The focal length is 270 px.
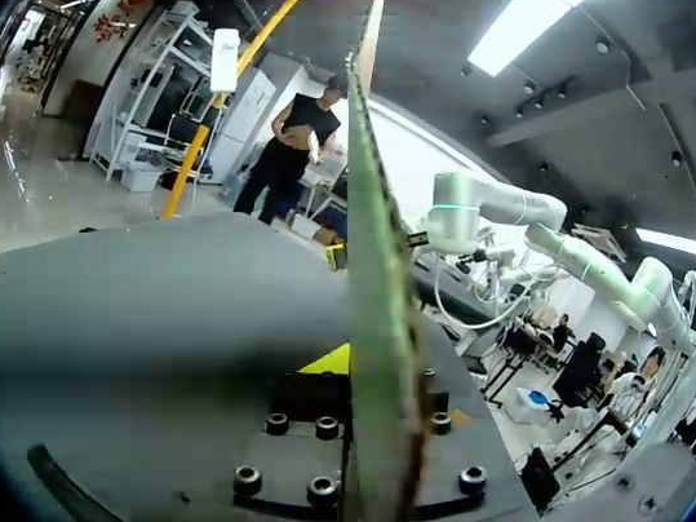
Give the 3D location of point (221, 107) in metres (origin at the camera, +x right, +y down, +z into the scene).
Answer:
(-0.449, -0.525, 0.770)

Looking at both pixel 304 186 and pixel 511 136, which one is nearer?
pixel 511 136

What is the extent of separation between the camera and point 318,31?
317.7 cm

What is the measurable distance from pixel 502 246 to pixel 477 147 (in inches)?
145.82

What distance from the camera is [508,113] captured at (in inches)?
123.66

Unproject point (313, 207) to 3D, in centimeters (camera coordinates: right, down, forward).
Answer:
(-58.0, -88.2, 442.9)

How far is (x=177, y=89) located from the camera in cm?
209.2

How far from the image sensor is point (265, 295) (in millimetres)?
404

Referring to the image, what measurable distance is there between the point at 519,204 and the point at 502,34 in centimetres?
162.6

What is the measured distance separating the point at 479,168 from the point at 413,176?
1292 millimetres

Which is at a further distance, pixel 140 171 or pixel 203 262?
pixel 140 171

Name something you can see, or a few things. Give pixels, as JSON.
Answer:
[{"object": "panel", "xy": [377, 332]}]

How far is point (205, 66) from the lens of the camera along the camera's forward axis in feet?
7.20

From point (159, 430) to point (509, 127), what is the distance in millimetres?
4331

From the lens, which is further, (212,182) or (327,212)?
(327,212)

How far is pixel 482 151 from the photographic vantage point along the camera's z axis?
422.4 cm

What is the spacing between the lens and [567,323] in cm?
454.7

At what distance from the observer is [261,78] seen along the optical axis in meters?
3.22
